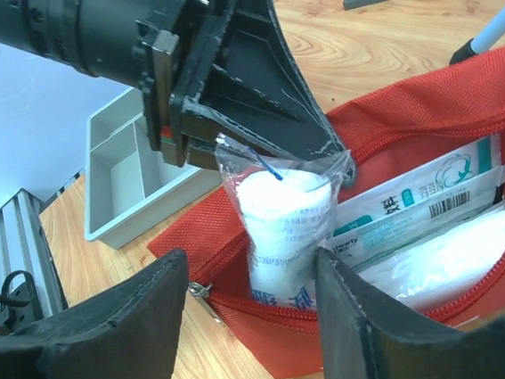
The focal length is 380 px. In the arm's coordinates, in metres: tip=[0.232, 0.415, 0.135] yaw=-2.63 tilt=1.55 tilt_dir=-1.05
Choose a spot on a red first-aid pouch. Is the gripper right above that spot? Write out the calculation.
Red first-aid pouch: at (472, 100)
Spot straight below the gripper: (247, 258)
Gap right in the image ≈ 0.095 m
Gap up in the image ≈ 0.046 m
Image right, in the arm's axes = (cos(yaw), sin(yaw)) = (cos(-2.63), sin(-2.63)) = (-0.872, -0.490)
Image up, in the arm's axes = (-sin(yaw), cos(yaw)) = (0.490, -0.872)
Move = gap right × image right + gap up × image up = 0.095 × (-0.872, -0.490) + 0.046 × (0.490, -0.872) = (-0.060, -0.087) m
New position = tip + move = (0.232, 0.415) + (-0.060, -0.087) = (0.172, 0.328) m
Length of the move = √((-0.060)² + (-0.087)²) = 0.106 m
Lined up (within 0.02 m)? 0.106 ≥ 0.02, so no
